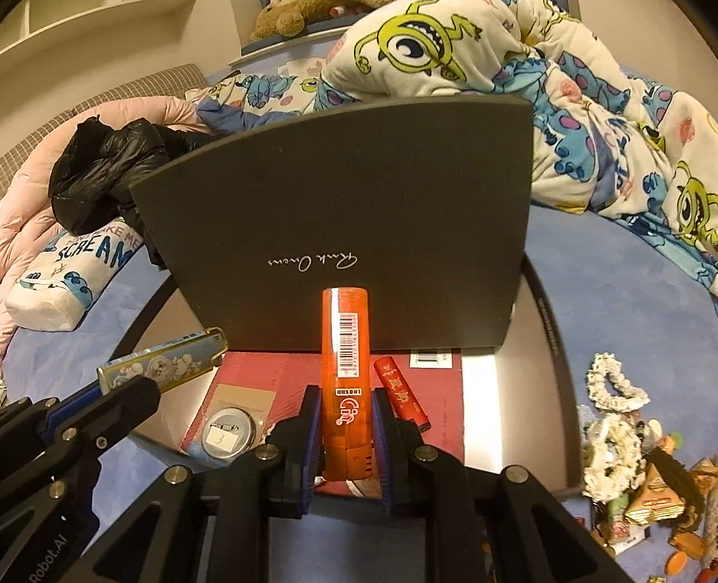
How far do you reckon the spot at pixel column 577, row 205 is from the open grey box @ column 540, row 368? About 0.487 m.
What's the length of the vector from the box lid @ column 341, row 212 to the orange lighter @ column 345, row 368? About 0.112 m.
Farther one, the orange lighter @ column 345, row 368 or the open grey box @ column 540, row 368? The open grey box.
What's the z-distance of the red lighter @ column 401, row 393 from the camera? About 0.244 m.
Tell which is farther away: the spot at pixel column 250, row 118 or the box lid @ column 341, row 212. The spot at pixel column 250, row 118.
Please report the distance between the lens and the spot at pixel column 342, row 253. About 0.215 m.
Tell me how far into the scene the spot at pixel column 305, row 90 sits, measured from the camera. About 0.999 m.
